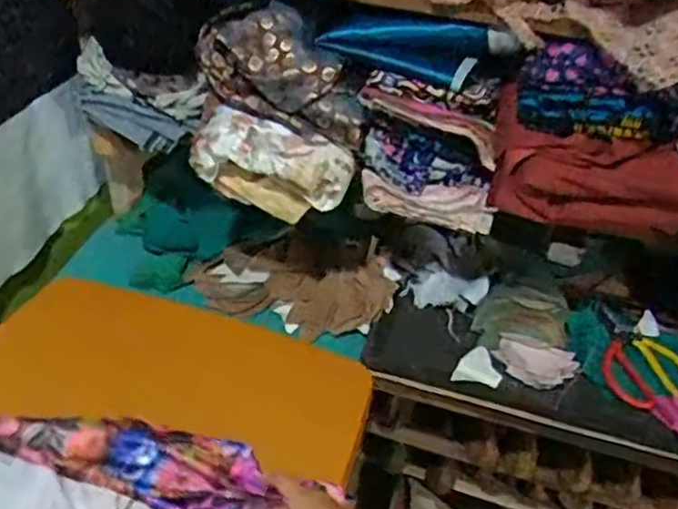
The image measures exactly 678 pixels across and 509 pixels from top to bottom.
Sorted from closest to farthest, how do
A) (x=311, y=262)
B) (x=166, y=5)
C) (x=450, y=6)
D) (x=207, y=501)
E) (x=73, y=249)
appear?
(x=207, y=501), (x=450, y=6), (x=166, y=5), (x=311, y=262), (x=73, y=249)

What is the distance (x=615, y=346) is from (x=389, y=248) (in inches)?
14.55

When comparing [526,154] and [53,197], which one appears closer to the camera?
[526,154]

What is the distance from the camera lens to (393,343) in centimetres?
100.3

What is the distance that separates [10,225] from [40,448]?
0.44m

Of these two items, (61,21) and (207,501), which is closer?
(207,501)

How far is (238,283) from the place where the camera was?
106.9 centimetres

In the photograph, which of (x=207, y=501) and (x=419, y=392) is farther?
(x=419, y=392)

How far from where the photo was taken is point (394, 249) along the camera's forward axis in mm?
1137

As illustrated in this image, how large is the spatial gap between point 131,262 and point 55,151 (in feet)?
0.75

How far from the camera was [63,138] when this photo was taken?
1123 mm

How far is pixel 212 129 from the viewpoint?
83.9 centimetres

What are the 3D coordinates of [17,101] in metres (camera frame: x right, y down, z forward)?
(-0.477, -0.227, 0.975)

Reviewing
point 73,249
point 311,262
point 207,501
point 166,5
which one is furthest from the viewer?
point 73,249

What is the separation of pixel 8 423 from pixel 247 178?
39.4cm

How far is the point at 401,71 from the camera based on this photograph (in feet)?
2.68

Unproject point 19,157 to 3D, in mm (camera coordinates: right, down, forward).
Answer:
(-476, -145, 981)

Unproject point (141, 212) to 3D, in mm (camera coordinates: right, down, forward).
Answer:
(-356, -76, 1198)

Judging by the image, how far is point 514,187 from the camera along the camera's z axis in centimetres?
78.8

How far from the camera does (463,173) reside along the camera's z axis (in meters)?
0.85

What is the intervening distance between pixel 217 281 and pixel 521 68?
56.1cm

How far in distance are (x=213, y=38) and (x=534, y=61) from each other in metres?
0.38

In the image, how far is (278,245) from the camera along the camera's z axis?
114.0 cm
